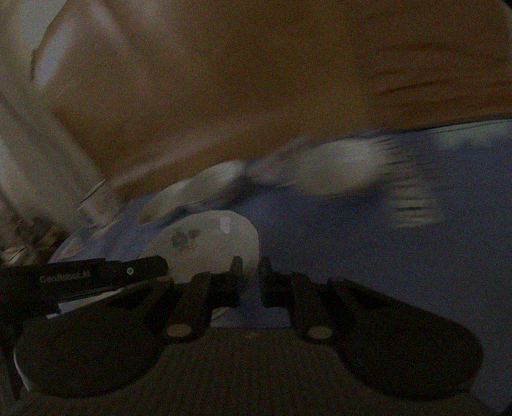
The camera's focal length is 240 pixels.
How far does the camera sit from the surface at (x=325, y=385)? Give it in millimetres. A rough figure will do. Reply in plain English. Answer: 36 mm, roughly.
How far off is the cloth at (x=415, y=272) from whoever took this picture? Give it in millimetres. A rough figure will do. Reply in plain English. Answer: 133 mm from the camera.
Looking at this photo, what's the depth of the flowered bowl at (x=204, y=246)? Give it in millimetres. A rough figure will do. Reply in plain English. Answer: That's 179 mm.
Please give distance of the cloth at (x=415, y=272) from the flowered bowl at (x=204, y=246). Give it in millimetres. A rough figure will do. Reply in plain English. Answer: roughly 160 mm
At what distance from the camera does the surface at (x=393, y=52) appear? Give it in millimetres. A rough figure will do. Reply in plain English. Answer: Looks like 280 mm.
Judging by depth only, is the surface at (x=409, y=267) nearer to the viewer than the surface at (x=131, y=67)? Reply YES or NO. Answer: YES.
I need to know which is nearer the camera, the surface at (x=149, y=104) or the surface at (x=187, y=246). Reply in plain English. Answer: The surface at (x=187, y=246) is nearer the lens.
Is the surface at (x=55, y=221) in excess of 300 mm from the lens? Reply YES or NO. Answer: YES.
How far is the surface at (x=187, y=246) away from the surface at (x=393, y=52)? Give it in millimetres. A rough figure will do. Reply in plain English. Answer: Roughly 422 mm.
